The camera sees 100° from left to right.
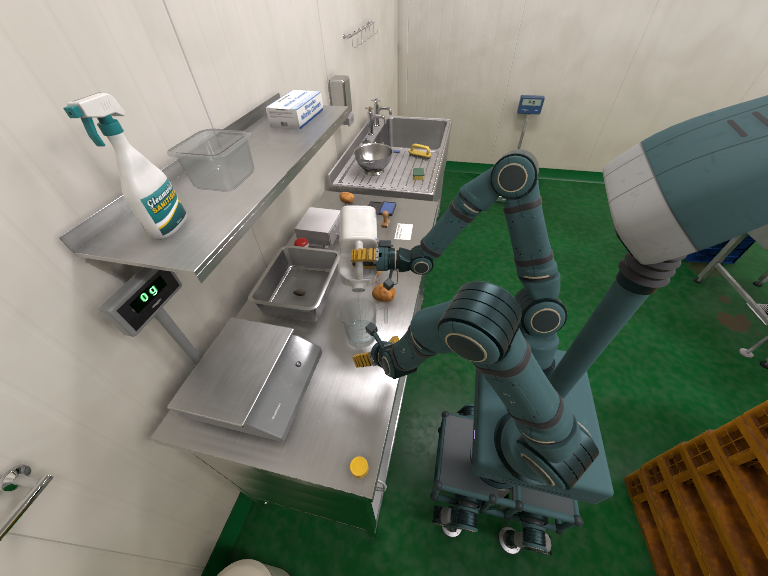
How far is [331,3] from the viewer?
1.675m

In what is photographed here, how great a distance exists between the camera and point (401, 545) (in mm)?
1436

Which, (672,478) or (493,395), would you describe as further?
(672,478)

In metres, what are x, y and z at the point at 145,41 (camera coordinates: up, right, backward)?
(0.591, -0.571, -0.773)

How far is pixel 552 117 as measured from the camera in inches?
128.92

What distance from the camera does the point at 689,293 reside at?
242.2 centimetres

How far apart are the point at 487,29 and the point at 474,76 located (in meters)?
0.369

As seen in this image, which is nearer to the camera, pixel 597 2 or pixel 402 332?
pixel 402 332

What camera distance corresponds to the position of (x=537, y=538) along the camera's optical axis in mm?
1097

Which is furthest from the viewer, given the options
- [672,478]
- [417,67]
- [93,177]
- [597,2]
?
[417,67]

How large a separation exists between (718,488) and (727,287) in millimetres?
2053

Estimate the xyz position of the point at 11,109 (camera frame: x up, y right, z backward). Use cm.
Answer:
(31.2, -65.1, -56.4)

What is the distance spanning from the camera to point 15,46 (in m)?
0.558

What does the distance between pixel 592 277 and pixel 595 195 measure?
1.362m

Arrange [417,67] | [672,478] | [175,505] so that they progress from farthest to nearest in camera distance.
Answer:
1. [417,67]
2. [672,478]
3. [175,505]

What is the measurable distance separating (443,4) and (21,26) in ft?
10.811

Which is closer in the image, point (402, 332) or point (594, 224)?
point (402, 332)

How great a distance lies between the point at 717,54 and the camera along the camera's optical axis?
268.7 centimetres

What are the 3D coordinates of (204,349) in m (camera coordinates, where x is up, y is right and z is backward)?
(-0.215, -0.627, -1.126)

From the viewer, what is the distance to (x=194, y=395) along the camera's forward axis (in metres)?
0.885

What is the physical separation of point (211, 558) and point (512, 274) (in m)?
2.498

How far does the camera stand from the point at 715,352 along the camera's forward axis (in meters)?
2.068

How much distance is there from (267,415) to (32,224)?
2.103 ft
